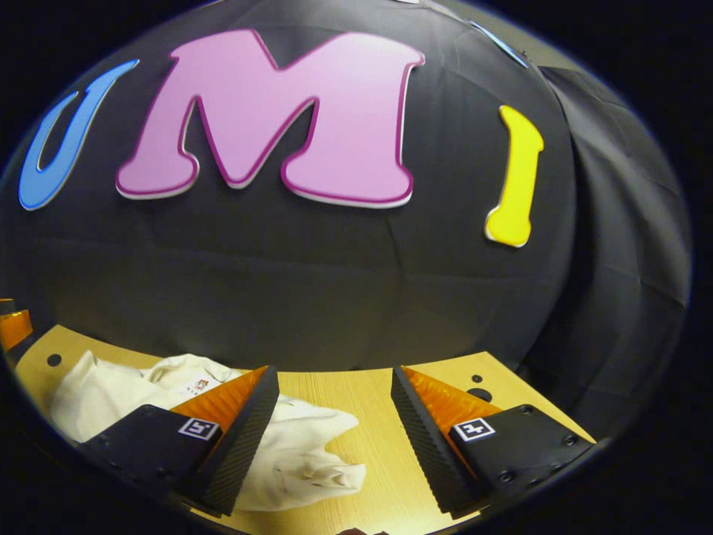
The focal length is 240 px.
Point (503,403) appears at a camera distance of 0.319 metres.
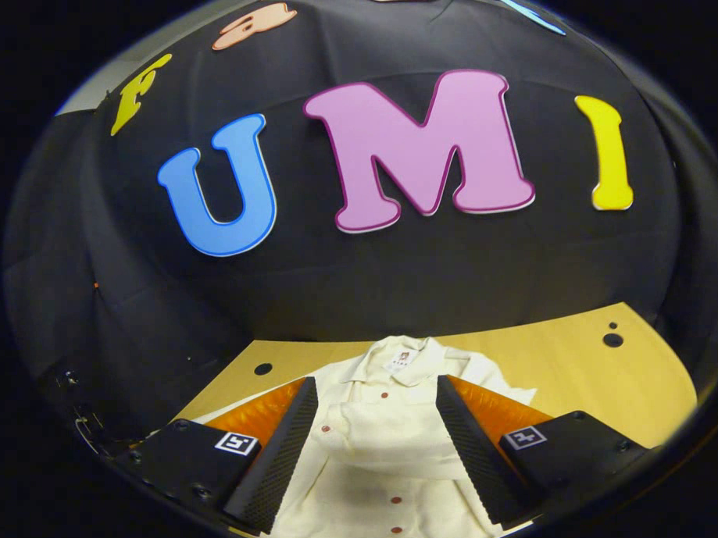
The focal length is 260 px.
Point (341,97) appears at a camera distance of 0.327 metres.
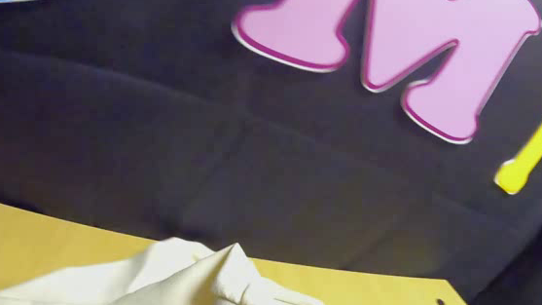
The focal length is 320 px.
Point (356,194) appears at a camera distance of 0.425 metres.
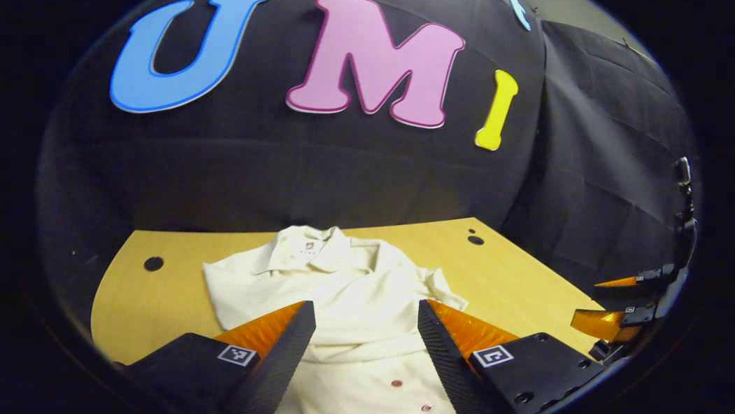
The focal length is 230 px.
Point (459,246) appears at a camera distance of 0.608 metres.
